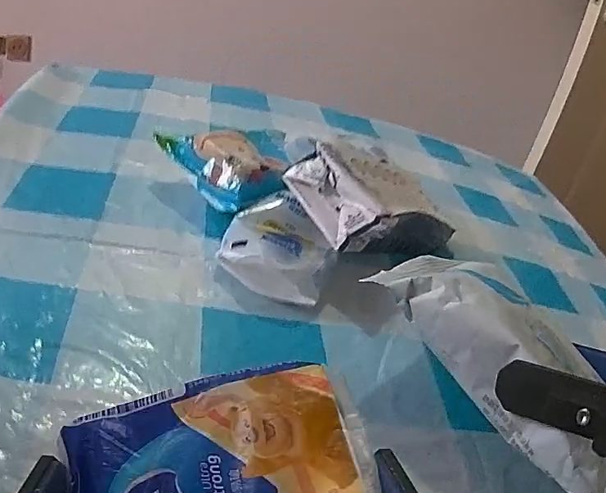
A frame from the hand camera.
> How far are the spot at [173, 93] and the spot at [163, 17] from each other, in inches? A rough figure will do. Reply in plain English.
Going straight from the spot at [173, 93] to the spot at [163, 17] covers 44 inches.
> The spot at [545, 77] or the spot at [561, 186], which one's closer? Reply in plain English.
Between the spot at [561, 186] and the spot at [545, 77], the one closer to the camera is the spot at [561, 186].
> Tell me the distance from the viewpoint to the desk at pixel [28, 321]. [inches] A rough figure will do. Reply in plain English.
Along the camera's viewing axis, the desk at pixel [28, 321] is 7 inches out.
